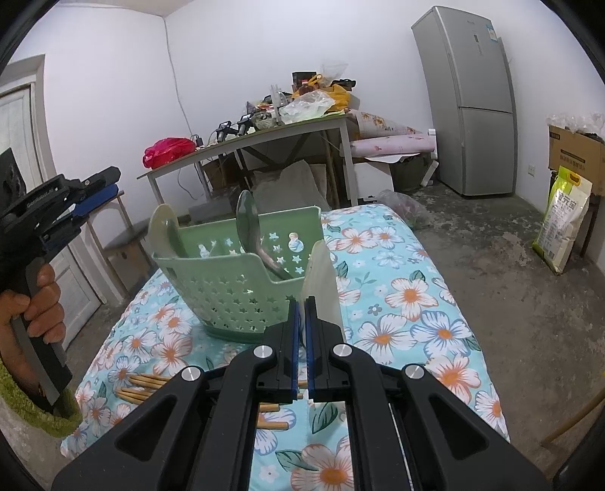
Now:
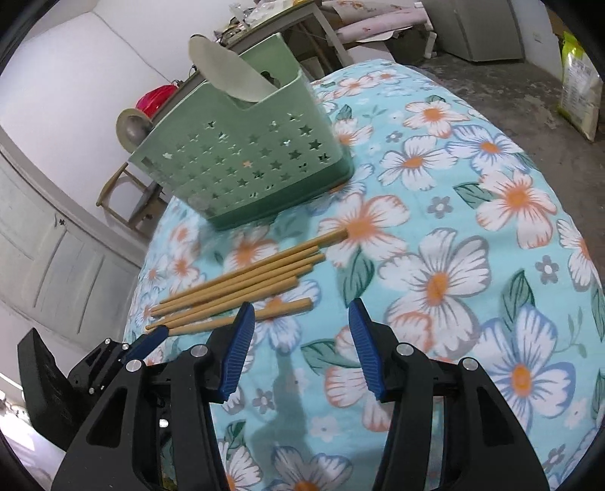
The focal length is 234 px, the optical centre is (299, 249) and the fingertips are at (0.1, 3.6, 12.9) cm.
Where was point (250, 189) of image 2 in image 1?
[252, 324]
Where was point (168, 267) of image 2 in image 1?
[155, 347]
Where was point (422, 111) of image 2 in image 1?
[403, 290]
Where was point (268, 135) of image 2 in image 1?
[284, 301]
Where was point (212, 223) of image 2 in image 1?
[204, 326]
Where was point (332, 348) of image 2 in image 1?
[298, 456]
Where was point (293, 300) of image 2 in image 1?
[274, 420]
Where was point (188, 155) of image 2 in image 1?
[212, 288]
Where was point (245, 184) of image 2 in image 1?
[250, 321]
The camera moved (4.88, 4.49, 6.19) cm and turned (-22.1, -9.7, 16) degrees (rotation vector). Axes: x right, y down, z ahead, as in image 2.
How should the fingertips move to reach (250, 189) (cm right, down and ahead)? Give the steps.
Match in image 1: (252, 324)
Lens distortion: small
With the camera's turn undone = (252, 324) rotated by (22.1, 9.7, -16) degrees = (302, 236)
Parallax in x = 302 − 250 = 52 px
Pixels from centre = 302 − 299 = 3 px
Depth = (focal length × move right − pixels from centre × move ahead) / parallax = (234 × 4.88 − 3 × 6.19) / 52 = (1141.92 − 18.57) / 52 = 1123.35 / 52 = 21.6 cm
Right of the camera ≈ -4.7 cm
Down from the camera ≈ -5.8 cm
Offset = (right, down, depth) − fingertips = (-4.7, -5.8, 21.6) − (0.1, 3.6, 12.9) = (-4.8, -9.4, 8.7) cm
Between the fingers? no
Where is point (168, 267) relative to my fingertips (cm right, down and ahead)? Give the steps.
Match in image 1: (155, 347)
Lens distortion: too large to triangulate
Depth by eye ≈ 27.2 cm
Right of the camera ≈ -17.3 cm
Down from the camera ≈ 2.3 cm
Offset = (right, down, depth) − fingertips = (-17.3, 2.3, 27.2) − (0.1, 3.6, 12.9) = (-17.4, -1.3, 14.3) cm
Between the fingers? no
